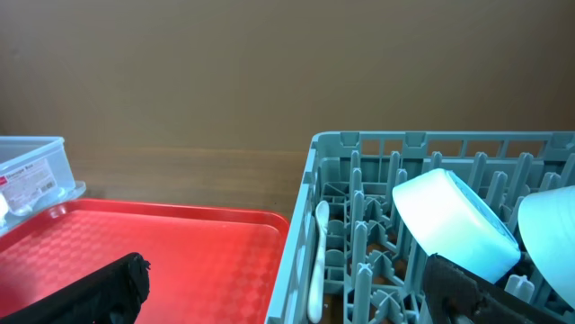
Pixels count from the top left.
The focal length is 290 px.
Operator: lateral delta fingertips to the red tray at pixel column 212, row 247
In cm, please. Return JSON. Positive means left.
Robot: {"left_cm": 9.7}
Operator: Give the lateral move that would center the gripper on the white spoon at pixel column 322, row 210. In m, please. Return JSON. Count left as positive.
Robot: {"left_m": -0.046}
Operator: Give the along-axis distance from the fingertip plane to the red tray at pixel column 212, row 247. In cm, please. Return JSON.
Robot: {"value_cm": 23.0}
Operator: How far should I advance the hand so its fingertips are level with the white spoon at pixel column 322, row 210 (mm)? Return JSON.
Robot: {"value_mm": 240}
